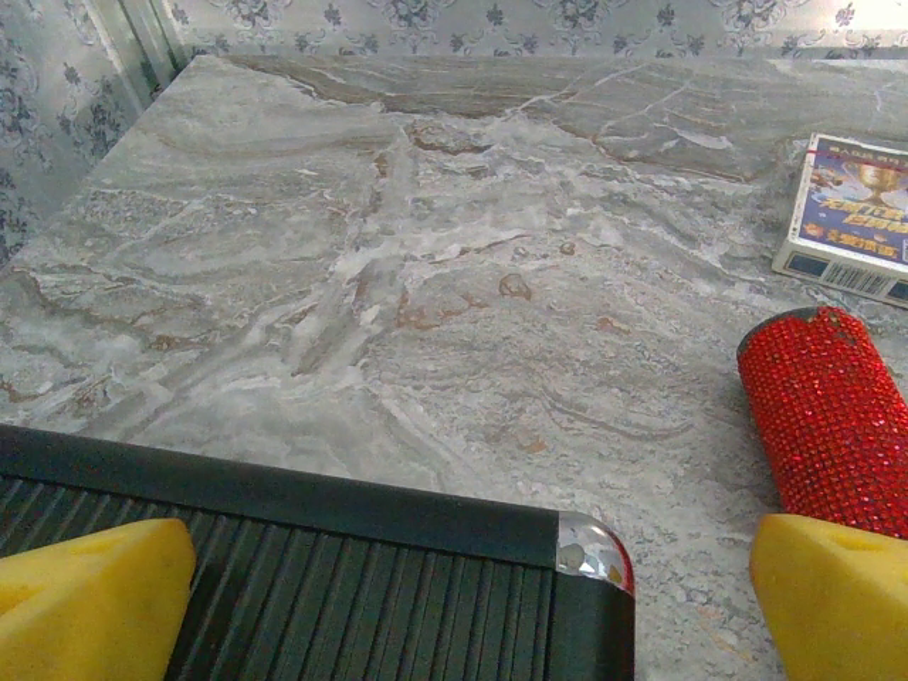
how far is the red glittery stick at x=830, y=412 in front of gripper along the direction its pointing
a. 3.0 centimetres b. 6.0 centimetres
b
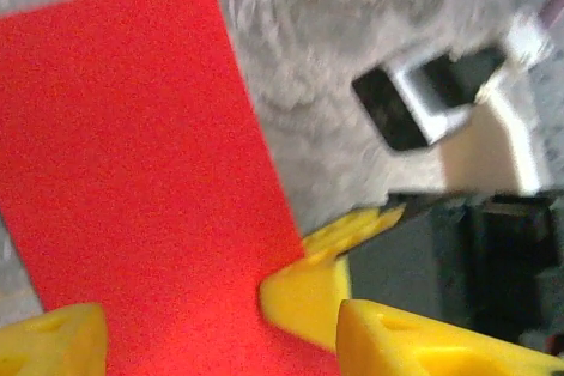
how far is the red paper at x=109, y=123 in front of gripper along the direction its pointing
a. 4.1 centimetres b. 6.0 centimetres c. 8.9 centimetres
c
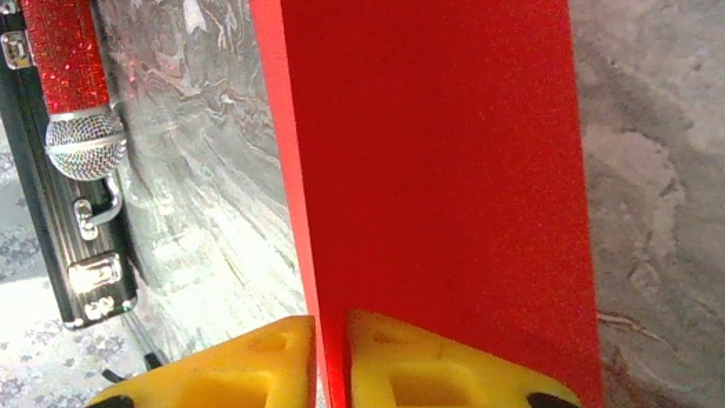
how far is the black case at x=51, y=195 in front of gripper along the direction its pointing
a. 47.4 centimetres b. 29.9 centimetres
b
